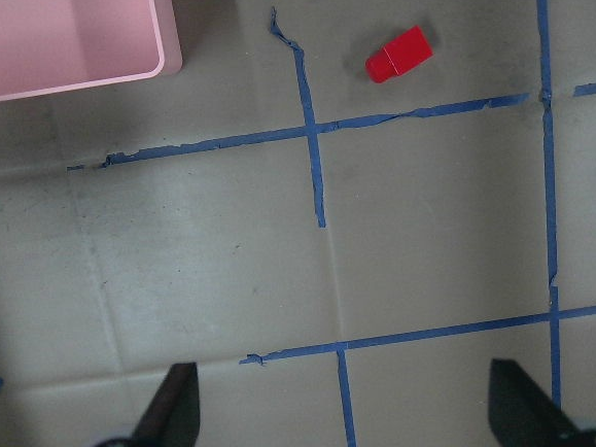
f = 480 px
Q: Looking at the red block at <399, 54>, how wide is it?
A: approx. 1.2 inches
